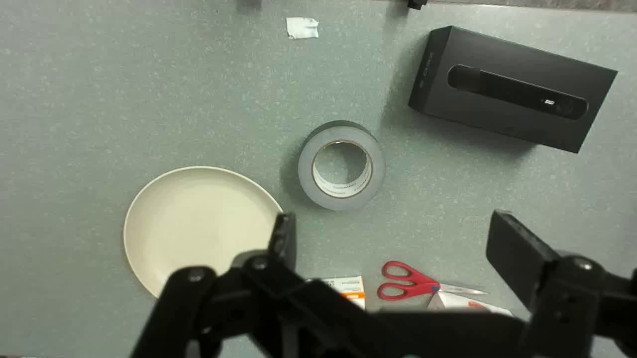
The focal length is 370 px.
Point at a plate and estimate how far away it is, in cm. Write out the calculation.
Position in the image: (199, 223)
Edges: (128, 261), (258, 184)
Size in pixels = √((258 − 128)² + (261 − 184)²) = 151 px
Actual size ≈ 23.5 cm
Depth = focal length × actual size / size in pixels = 370 × 23.5 / 151 = 57.6 cm
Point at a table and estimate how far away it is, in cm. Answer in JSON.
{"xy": [89, 89], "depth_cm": 50.0}
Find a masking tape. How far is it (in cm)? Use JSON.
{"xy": [341, 201], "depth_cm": 49.7}
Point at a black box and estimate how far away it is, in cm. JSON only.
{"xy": [513, 89], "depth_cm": 41.5}
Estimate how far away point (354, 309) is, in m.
0.089
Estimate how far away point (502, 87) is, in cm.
41.5
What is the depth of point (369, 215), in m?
0.556
